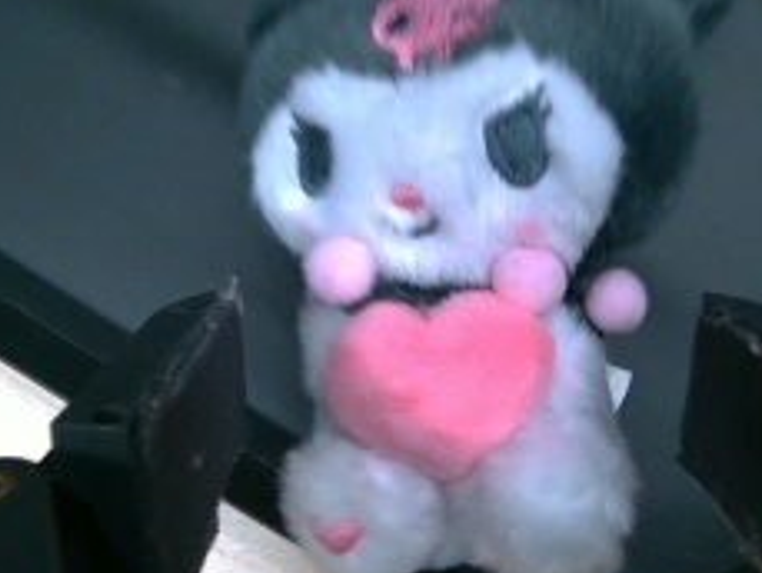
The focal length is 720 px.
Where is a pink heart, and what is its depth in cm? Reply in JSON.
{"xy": [437, 374], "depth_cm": 9.6}
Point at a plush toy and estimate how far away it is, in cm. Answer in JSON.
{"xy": [470, 98], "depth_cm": 10.0}
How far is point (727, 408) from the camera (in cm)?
9.2
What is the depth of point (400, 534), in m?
0.10
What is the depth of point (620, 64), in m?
0.10
